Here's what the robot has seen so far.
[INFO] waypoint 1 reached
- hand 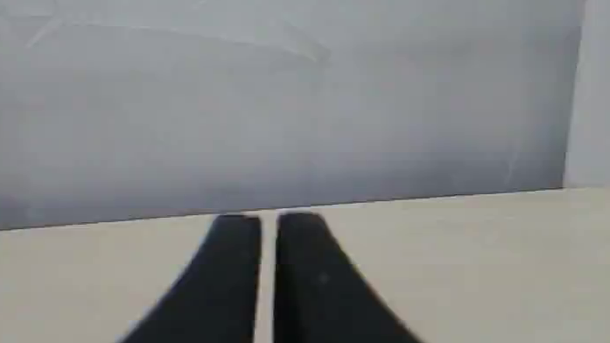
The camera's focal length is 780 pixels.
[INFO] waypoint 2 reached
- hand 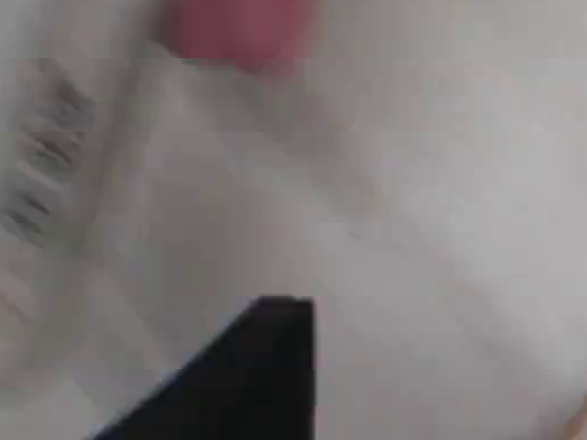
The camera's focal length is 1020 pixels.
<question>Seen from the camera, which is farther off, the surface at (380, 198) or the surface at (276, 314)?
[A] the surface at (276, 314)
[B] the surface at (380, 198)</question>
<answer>[B]</answer>
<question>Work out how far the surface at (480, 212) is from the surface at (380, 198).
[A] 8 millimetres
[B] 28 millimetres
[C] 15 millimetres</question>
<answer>[B]</answer>
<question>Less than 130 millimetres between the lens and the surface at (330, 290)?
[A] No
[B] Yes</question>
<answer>[A]</answer>
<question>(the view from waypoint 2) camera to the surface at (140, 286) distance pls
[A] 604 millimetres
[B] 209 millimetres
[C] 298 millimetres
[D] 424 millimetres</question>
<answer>[C]</answer>
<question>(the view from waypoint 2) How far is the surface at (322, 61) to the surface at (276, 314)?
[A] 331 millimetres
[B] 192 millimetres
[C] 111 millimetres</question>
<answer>[B]</answer>
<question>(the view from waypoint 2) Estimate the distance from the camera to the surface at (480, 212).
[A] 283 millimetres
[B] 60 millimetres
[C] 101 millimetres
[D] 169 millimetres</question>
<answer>[A]</answer>
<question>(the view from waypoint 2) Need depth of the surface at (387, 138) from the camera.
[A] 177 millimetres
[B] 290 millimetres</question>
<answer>[B]</answer>
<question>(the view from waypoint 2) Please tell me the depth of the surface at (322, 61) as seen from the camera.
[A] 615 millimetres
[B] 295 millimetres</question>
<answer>[B]</answer>
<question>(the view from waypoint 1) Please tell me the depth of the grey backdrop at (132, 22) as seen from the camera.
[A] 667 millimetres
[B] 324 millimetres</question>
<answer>[A]</answer>
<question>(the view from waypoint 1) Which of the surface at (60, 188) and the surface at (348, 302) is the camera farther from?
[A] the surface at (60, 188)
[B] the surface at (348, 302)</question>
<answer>[A]</answer>
